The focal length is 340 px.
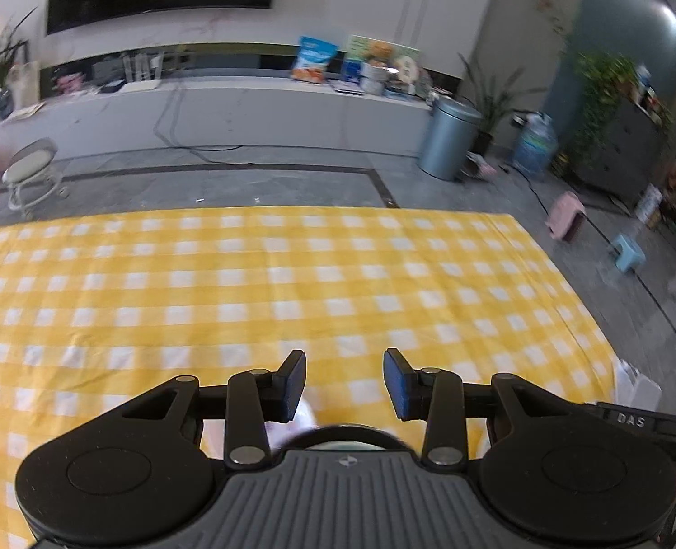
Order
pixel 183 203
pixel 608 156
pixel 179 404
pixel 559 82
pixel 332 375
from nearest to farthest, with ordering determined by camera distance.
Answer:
pixel 179 404 → pixel 332 375 → pixel 183 203 → pixel 559 82 → pixel 608 156

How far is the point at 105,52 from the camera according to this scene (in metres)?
1.144

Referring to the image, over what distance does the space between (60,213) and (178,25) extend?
3.450 ft

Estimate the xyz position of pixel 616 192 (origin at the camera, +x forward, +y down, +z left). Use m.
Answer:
(2.319, -0.789, -2.629)

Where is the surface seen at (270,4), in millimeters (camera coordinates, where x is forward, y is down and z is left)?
(1183, -1262, 324)

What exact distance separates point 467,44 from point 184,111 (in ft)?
5.295

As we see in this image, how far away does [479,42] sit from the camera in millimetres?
1547

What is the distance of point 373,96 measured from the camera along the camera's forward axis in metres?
1.552

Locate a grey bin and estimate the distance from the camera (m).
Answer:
(449, 140), 1.546 m

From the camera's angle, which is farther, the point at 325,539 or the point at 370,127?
the point at 370,127

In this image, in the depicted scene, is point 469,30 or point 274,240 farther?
point 469,30

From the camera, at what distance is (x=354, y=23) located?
4.590 feet

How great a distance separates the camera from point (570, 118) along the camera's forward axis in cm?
199.6

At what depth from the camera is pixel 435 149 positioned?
1.610 m

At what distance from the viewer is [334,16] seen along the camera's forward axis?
1.349m

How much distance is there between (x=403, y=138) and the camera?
5.587 feet

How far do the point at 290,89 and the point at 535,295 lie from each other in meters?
1.388

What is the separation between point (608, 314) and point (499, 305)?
125.5 cm
